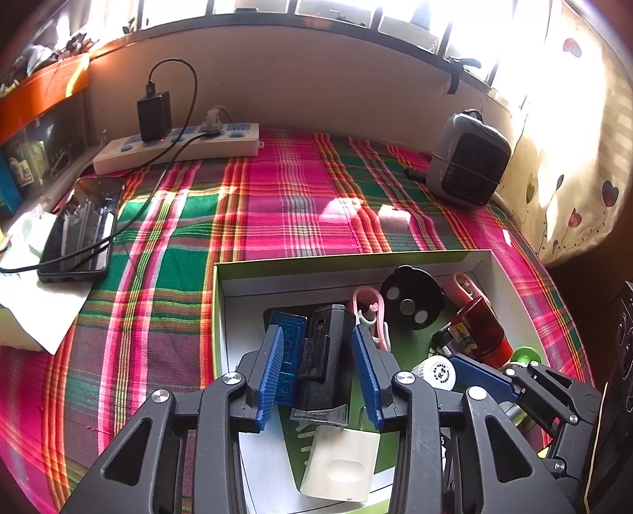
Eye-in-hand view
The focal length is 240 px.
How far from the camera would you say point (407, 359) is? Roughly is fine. It's 0.15 meters away.
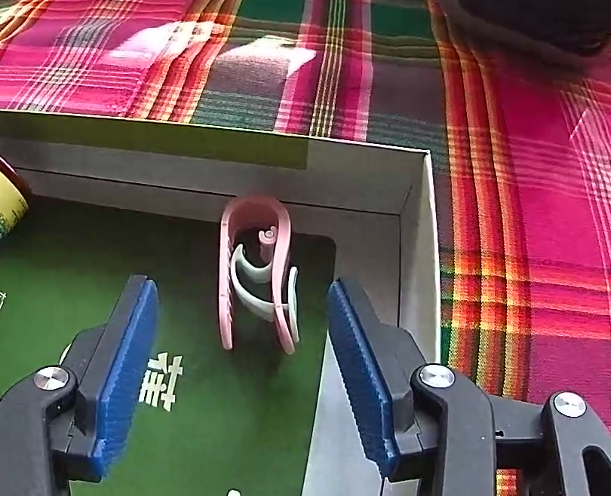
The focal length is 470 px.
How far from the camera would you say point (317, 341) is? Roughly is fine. It's 0.14 meters away.
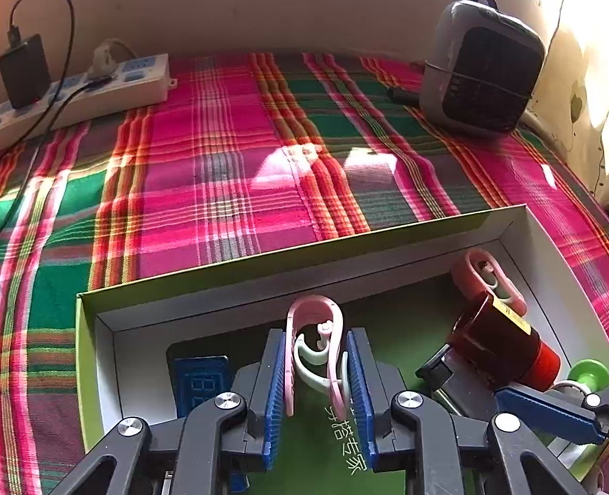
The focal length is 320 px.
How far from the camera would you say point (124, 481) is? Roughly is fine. It's 0.05 meters away.
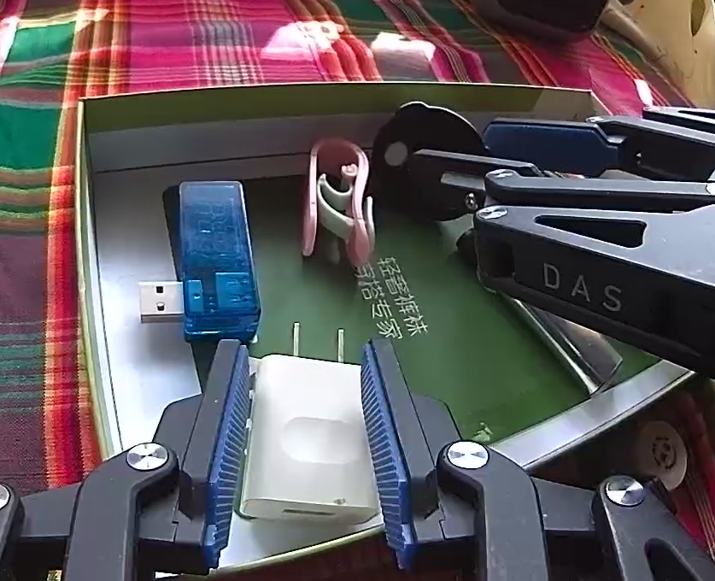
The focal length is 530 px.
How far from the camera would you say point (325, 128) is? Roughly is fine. It's 0.20 meters away.
